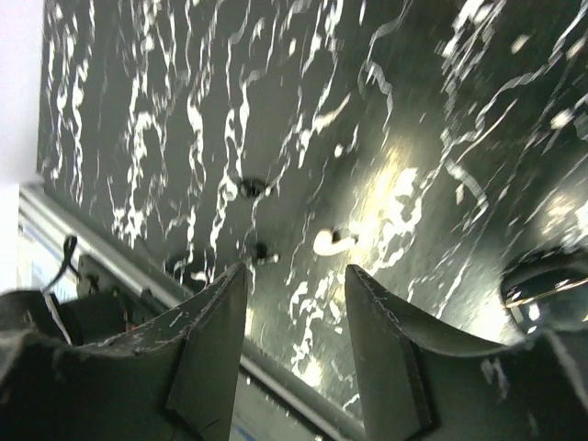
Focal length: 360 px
(1) Can you measure point (521, 202) to point (491, 67)?
Options: 5 cm | 8 cm
Solution: 8 cm
(2) Depth to point (491, 67), please.
Options: 21 cm | 11 cm
Solution: 21 cm
(3) Need to know the nearer one: point (409, 294) or point (182, 114).
Options: point (182, 114) | point (409, 294)
Solution: point (409, 294)
(4) So how far away from us is point (502, 95) in this picture?
Options: 15 cm | 10 cm | 21 cm
Solution: 21 cm
(5) Depth of point (521, 202) from the viewer?
Options: 21 cm | 14 cm
Solution: 21 cm
(6) what's the real distance point (403, 201) to point (182, 114)
Options: 24 cm | 16 cm | 34 cm | 49 cm
Solution: 24 cm
(7) I want to know how far point (403, 201) is from the camera.
Options: 18 cm | 49 cm | 25 cm | 35 cm
Solution: 25 cm
